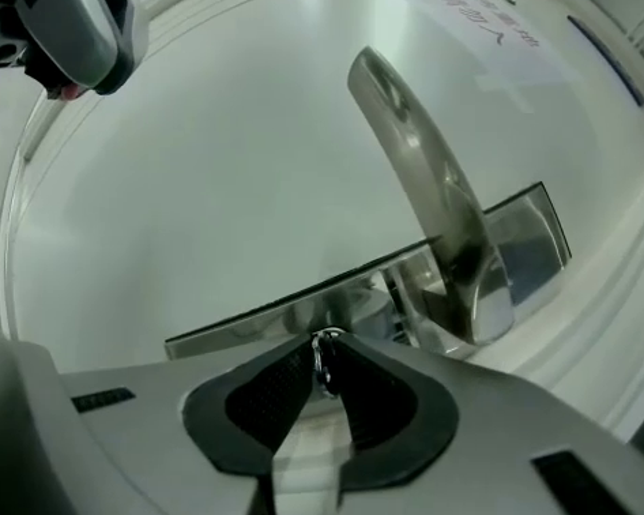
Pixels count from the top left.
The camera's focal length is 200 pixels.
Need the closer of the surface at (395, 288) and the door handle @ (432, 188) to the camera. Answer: the door handle @ (432, 188)
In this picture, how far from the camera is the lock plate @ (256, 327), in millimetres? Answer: 137 millimetres
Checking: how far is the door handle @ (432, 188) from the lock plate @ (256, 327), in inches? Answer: 5.3 inches
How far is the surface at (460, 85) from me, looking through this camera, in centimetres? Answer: 12.7 centimetres
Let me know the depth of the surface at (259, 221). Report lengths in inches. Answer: 5.7 inches
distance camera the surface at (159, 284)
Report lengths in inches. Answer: 6.1 inches
